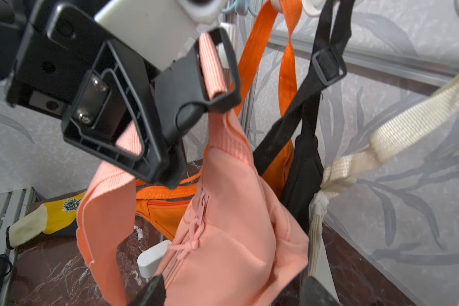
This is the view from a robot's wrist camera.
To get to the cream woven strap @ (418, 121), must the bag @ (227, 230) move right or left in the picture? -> right
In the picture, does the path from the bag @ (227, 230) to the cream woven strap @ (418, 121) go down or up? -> up
